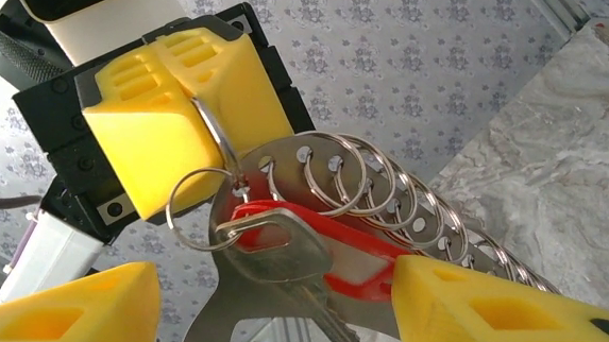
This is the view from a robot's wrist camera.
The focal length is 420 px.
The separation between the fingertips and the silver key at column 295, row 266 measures 7 mm.
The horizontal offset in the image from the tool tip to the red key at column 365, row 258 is 20 mm right.
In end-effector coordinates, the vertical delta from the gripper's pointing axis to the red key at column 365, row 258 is 5 mm up.
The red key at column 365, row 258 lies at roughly 91 mm from the camera.
